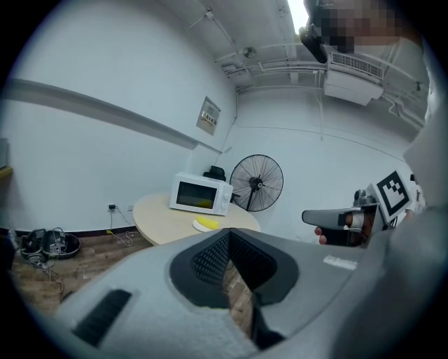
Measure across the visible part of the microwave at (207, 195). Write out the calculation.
Real span ≈ 42.6 cm
Edges: (172, 189), (229, 200)
Span in the image = √((229 − 172)² + (200 − 189)²) = 58 px
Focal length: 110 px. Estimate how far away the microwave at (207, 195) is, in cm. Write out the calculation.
Depth = focal length × real span / span in the image = 110 × 42.6 / 58 = 80.8 cm
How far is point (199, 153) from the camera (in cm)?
177.4
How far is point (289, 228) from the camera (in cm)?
153.9
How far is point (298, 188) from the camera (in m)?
1.531
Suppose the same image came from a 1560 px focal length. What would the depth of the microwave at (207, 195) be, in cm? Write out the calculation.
Depth = focal length × real span / span in the image = 1560 × 42.6 / 58 = 1145.8 cm
